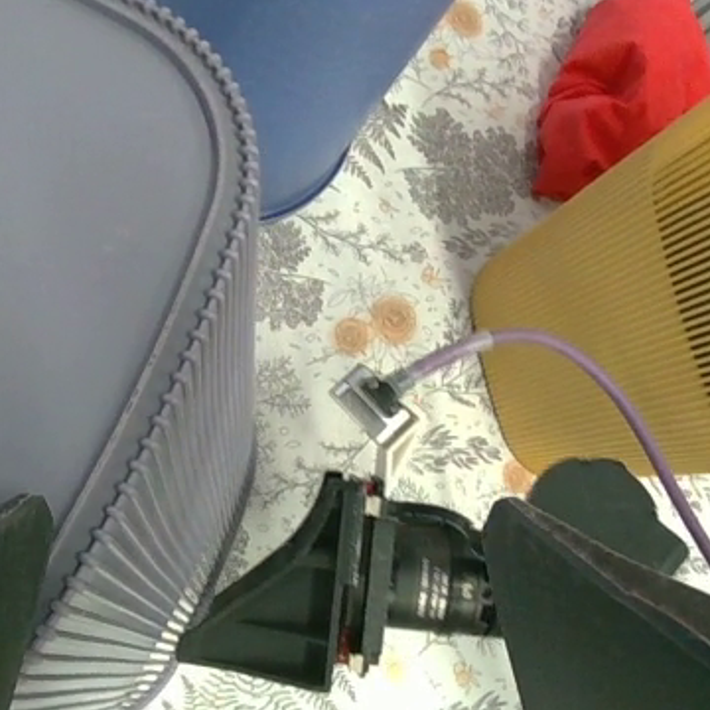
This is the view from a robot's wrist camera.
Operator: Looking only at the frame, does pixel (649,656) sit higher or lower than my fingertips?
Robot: Pixel (649,656) is lower in the frame.
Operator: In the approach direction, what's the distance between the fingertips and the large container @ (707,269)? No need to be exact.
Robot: Close to 0.24 m.
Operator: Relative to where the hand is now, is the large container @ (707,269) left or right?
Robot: Hmm, right.
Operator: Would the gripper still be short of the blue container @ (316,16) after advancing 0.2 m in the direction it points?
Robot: Yes.
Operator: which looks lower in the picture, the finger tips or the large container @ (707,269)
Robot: In the picture, the finger tips appear lower than the large container @ (707,269).
